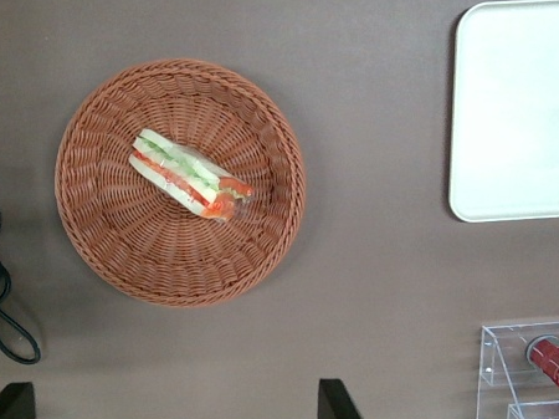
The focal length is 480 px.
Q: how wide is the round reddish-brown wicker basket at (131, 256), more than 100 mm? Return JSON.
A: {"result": true}
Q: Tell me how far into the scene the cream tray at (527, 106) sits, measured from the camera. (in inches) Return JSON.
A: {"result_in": 23.4}
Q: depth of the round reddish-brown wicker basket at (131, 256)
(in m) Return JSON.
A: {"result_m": 0.619}
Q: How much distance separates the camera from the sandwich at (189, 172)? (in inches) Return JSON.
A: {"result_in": 20.1}
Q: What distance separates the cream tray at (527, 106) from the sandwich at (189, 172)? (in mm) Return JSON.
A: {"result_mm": 428}
